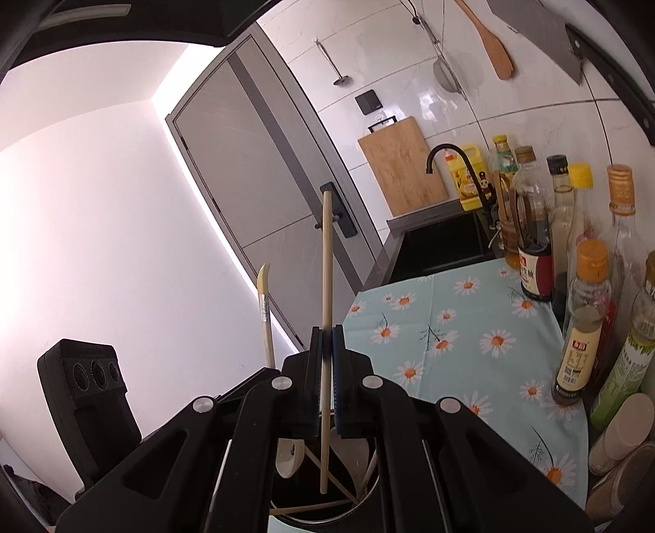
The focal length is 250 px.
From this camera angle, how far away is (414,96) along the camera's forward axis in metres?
0.75

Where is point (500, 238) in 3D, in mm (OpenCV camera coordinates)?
(473, -89, 557)

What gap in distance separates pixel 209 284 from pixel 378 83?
4.614ft

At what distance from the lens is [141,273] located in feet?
3.58

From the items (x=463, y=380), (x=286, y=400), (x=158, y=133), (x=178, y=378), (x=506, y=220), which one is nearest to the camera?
(x=286, y=400)

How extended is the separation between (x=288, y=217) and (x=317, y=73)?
0.76 metres

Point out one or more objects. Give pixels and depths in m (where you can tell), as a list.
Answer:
- wooden chopstick [326,262]
- spoon [264,311]
- daisy-print cloth [458,340]: 0.374 m

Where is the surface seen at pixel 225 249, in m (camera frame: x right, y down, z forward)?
(-0.665, -0.143, 1.581)

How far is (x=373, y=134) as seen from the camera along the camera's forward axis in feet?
2.91

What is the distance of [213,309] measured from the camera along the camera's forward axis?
1422mm

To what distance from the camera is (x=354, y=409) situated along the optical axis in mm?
67

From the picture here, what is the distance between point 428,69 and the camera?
0.66 m

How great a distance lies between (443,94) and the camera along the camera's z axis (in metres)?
0.70

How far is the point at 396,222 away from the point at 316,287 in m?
0.64

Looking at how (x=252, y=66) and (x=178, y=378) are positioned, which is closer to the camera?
(x=252, y=66)

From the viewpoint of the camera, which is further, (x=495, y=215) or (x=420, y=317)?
(x=495, y=215)

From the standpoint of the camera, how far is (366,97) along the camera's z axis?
82.1 centimetres

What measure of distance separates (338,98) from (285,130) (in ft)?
1.01
